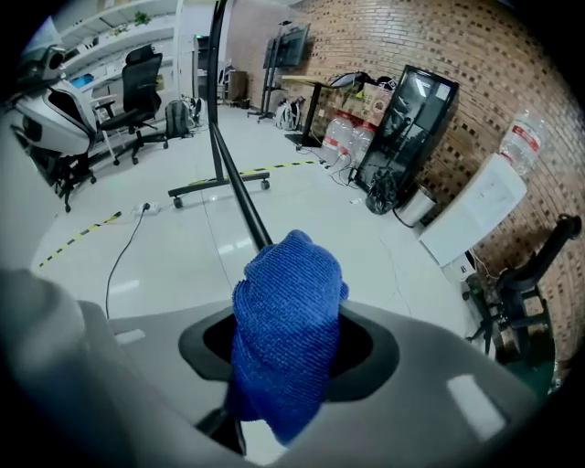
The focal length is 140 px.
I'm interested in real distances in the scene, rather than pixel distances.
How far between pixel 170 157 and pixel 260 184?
2.930ft

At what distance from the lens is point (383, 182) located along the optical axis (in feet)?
2.348

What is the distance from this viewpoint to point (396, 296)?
47.8 cm

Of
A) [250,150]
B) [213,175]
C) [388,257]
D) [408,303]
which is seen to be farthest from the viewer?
[250,150]

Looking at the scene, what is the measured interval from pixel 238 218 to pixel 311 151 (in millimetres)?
1080

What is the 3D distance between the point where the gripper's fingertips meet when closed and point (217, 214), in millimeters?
583

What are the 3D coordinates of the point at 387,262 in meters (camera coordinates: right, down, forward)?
(0.465, 0.144, 0.579)

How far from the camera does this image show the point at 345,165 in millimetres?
958

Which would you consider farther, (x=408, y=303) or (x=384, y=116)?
(x=384, y=116)

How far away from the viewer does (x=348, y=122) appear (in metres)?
0.855

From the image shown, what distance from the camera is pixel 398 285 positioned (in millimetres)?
512

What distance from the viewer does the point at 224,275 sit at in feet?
1.404

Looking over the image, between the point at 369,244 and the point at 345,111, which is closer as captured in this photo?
the point at 369,244

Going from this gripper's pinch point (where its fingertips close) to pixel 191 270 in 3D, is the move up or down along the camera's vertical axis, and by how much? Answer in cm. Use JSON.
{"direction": "down", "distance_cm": 7.6}

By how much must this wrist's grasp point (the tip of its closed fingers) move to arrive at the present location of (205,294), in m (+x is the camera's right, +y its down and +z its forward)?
(-0.259, 0.143, 0.270)

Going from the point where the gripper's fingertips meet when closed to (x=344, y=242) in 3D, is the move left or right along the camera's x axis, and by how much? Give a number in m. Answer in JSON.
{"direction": "right", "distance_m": 0.253}

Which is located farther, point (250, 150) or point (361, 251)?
point (250, 150)

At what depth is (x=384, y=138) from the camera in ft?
2.258

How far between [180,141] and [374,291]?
1988 mm

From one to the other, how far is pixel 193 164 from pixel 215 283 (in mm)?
900

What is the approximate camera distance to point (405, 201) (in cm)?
79.6

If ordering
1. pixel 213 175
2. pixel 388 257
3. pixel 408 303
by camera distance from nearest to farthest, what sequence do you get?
pixel 408 303 < pixel 388 257 < pixel 213 175

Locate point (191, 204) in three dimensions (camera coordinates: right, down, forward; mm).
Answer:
(-477, -138, 586)

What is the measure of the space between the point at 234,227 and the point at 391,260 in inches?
29.66

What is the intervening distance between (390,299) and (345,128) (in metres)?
1.154

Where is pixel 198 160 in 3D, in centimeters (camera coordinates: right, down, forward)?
(-67.8, -53.8, 85.7)

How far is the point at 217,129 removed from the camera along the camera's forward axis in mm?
345
